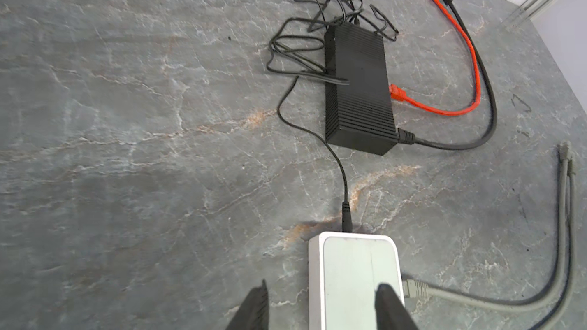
Q: Check whether the black adapter box seen at (358, 109) lies right of the TCP. Return a boolean.
A: True
Q: How far off is the black adapter box seen at (358, 109) from whoever took this picture in cm?
A: 26.9 cm
